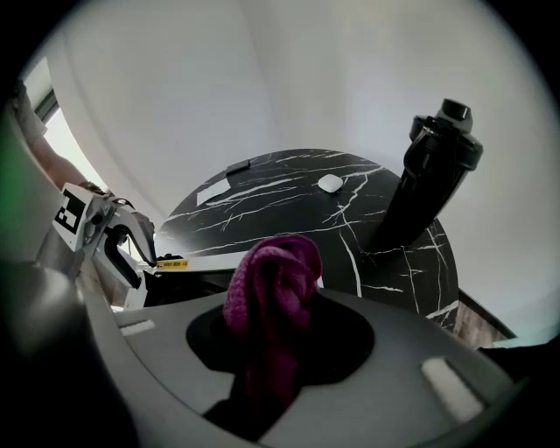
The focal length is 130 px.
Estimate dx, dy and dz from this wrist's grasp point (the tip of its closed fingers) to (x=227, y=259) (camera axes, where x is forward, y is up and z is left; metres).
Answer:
(0.037, 0.011, 0.057)

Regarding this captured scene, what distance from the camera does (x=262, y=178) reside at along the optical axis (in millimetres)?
400

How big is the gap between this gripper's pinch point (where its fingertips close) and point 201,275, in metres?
0.094

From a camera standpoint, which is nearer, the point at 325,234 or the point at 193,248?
the point at 325,234

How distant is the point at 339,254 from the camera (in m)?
0.200

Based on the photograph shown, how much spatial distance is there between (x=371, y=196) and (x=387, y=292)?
20.1 cm

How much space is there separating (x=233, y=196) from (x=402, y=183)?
0.388 metres

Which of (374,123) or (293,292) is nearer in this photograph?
(293,292)

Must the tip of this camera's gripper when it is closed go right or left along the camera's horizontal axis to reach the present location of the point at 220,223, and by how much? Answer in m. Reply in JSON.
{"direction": "left", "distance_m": 0.144}

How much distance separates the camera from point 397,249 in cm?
17.7

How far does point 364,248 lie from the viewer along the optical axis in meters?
0.194

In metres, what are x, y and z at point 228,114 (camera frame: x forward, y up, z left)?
(0.607, 0.632, 0.308)

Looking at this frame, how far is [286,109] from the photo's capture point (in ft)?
2.140

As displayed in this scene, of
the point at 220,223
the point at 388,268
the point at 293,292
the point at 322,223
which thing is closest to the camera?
the point at 293,292

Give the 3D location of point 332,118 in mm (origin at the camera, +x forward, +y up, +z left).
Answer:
(512, 501, -240)

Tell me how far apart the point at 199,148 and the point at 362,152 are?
0.840 metres

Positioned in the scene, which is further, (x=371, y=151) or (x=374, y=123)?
(x=371, y=151)

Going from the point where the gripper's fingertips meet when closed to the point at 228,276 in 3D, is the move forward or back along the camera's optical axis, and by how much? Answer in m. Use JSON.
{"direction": "forward", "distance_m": 0.023}

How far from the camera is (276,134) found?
32.74 inches

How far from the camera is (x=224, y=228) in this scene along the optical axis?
29.6cm

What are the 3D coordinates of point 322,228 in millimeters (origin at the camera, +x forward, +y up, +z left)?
(238, -11, -75)

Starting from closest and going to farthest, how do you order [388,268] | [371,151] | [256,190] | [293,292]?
[293,292] → [388,268] → [256,190] → [371,151]

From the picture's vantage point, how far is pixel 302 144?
76.5 centimetres

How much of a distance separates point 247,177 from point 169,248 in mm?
327

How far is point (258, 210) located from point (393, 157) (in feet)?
1.934

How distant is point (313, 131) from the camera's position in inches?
25.23

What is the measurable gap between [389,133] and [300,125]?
48.7 centimetres
